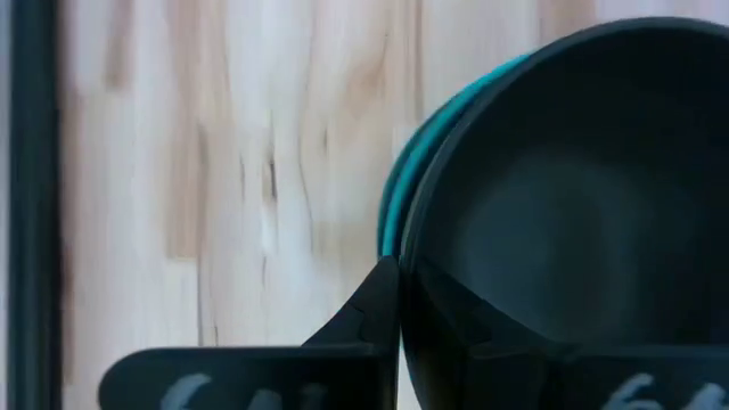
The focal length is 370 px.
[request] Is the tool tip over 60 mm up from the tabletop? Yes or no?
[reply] Yes.
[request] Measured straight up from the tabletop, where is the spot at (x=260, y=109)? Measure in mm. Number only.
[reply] 0
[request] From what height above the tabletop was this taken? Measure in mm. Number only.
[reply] 246
